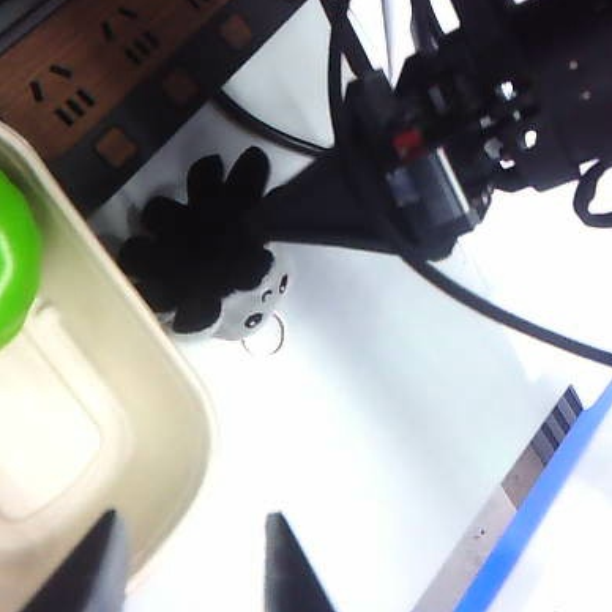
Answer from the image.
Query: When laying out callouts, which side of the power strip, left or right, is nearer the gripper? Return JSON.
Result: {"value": "right"}
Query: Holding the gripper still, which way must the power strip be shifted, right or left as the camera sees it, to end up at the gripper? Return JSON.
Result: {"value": "right"}
